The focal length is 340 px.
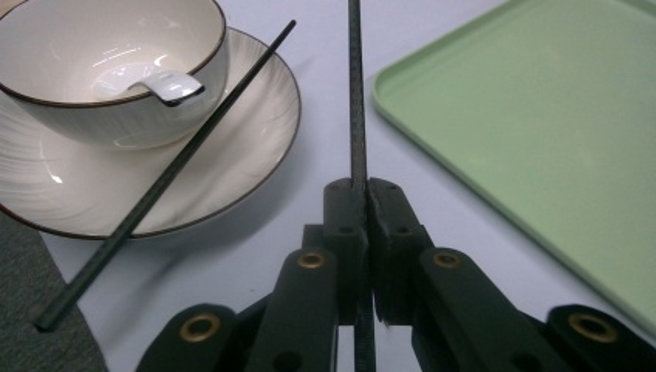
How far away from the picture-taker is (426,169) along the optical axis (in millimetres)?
234

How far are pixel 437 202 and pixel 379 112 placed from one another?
0.08 m

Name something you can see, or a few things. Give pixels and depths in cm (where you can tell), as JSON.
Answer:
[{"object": "black chopstick", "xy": [355, 93]}, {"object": "white spoon", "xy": [166, 84], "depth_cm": 13.9}]

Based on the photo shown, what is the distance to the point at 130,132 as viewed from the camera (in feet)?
0.54

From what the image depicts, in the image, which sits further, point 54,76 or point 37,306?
point 37,306

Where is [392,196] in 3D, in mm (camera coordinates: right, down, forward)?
(18, 3, 92)

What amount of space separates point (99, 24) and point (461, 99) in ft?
0.86

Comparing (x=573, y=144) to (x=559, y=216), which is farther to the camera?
(x=573, y=144)

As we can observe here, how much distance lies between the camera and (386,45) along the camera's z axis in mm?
308

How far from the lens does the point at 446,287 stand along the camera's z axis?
60 mm

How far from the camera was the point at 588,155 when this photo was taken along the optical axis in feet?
0.83

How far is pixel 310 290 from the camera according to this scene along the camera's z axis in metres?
0.06

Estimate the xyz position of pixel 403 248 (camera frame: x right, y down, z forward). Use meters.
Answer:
(0.017, 0.014, 0.073)

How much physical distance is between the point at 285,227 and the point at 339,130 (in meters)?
0.09

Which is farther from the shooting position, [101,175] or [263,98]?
[263,98]

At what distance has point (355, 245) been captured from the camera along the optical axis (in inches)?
2.95

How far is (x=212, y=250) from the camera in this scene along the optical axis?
0.19 m

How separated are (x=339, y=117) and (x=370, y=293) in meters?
0.19
